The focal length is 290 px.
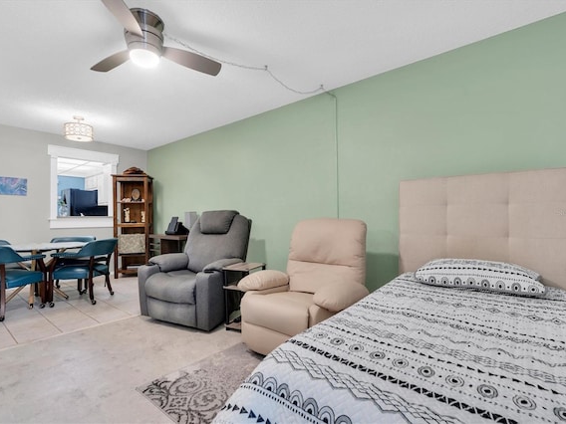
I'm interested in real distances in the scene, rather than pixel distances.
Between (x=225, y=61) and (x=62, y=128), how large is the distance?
3.37 meters

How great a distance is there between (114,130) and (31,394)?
381 cm

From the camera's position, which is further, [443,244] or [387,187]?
[387,187]

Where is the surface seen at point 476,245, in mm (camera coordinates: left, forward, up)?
(-1409, 2137, -244)

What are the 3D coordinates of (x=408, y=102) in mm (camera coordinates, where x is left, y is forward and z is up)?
(-1134, 2647, 1003)

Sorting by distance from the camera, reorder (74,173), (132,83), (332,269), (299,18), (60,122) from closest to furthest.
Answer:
1. (299,18)
2. (332,269)
3. (132,83)
4. (60,122)
5. (74,173)

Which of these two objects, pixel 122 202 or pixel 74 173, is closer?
pixel 122 202

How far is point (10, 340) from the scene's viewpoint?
238 centimetres

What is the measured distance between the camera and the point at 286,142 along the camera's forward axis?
11.5 ft

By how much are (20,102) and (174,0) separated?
282 cm

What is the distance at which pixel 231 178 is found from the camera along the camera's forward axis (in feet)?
13.6

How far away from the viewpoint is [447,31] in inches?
85.9

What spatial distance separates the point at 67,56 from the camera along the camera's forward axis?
2.35 meters

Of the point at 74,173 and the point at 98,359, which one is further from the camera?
the point at 74,173

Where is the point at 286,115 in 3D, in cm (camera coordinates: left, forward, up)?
(-4, 352, 118)

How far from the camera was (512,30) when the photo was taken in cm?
218

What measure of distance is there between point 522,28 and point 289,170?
2.30 metres

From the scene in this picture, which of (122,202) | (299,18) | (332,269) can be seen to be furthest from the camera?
(122,202)

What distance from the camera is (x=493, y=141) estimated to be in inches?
88.6

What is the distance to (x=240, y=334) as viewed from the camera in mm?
2577

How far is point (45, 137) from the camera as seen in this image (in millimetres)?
4427

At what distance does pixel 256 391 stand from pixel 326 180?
256 cm

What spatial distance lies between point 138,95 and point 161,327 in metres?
2.51
